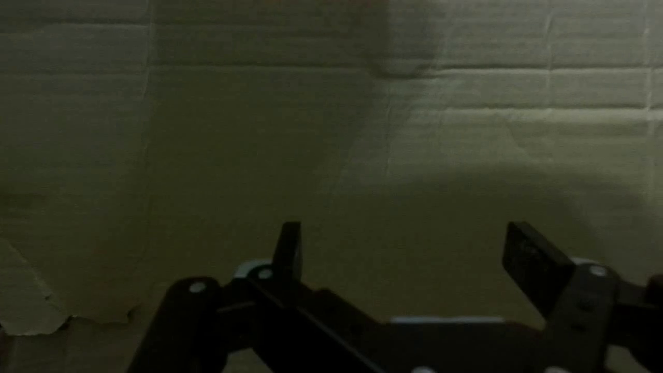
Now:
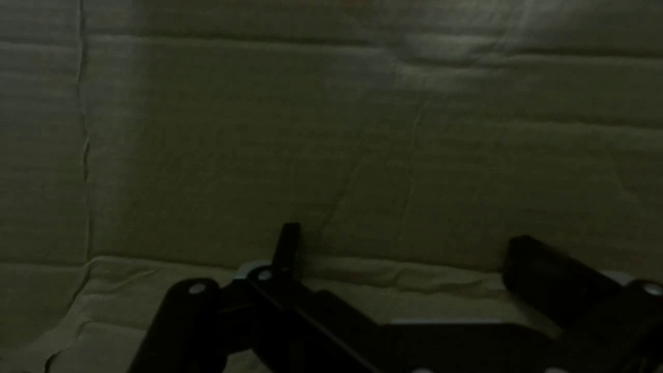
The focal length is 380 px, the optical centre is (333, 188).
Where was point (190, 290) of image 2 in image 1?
on the gripper
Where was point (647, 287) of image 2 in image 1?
on the gripper
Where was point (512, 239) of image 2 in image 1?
on the gripper
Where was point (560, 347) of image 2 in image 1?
on the gripper
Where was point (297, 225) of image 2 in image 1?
on the gripper
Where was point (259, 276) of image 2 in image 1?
on the gripper
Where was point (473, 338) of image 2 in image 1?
on the gripper
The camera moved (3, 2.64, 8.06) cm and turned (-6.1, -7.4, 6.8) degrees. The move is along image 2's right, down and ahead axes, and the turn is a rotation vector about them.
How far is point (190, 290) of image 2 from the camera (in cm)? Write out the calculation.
Same point in image 1: it moves with the camera, so can't triangulate
Estimated depth ≈ 10.6 cm
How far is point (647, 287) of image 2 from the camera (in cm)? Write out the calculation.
Same point in image 1: it moves with the camera, so can't triangulate
Estimated depth ≈ 11.3 cm
